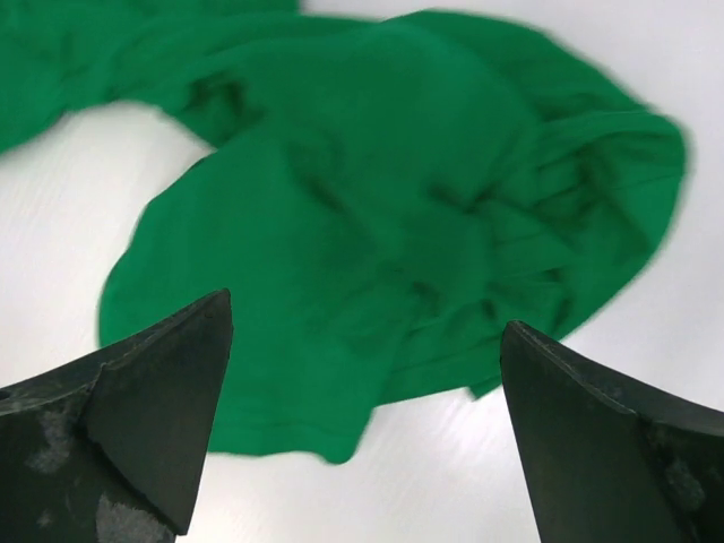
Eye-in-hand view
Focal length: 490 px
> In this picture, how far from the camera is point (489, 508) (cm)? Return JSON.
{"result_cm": 29.9}
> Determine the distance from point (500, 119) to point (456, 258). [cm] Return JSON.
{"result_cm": 7.7}
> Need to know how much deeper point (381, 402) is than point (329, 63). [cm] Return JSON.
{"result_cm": 5.8}
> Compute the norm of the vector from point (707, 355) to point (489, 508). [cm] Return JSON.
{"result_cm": 15.9}
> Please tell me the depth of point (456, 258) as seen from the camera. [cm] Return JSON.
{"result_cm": 27.3}
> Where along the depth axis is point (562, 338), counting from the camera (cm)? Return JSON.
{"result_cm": 28.5}
